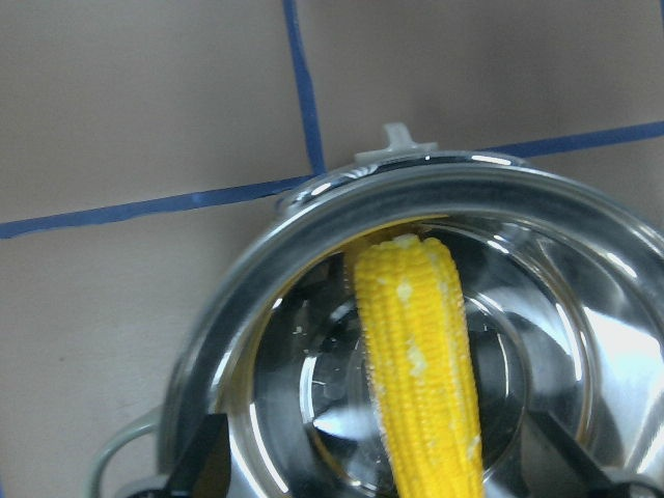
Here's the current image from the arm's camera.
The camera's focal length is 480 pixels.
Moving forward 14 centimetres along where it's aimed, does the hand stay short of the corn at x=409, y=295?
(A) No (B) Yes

A

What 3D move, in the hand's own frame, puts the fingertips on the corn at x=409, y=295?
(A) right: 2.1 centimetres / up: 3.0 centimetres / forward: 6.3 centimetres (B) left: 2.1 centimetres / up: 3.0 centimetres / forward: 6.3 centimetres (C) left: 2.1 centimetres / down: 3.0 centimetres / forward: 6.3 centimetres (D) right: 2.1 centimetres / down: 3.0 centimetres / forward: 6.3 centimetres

A

